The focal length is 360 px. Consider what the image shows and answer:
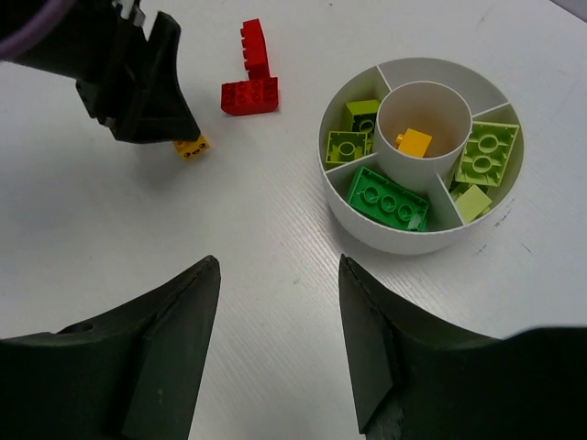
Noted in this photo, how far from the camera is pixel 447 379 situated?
51mm

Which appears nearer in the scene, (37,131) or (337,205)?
(337,205)

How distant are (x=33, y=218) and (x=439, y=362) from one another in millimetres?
474

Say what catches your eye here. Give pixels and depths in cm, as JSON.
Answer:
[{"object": "dish", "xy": [367, 234], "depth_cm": 27.8}]

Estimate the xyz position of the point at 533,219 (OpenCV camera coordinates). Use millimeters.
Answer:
(220, -5, 326)

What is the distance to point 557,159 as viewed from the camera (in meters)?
0.340

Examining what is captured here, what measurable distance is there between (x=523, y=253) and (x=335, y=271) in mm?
169

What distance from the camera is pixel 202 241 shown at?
1.196 ft

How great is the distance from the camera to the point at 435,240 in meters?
0.254

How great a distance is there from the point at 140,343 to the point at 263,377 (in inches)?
10.51

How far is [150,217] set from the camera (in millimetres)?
381

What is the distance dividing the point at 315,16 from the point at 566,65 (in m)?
0.279

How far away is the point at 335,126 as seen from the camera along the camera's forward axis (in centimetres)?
30.4

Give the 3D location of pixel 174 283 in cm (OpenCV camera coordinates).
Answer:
(-3.7, 1.8, 11.1)

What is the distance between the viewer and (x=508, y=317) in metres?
0.304

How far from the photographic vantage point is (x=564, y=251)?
1.031 ft

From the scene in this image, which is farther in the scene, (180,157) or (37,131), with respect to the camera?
(37,131)

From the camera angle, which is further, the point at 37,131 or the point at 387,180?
the point at 37,131
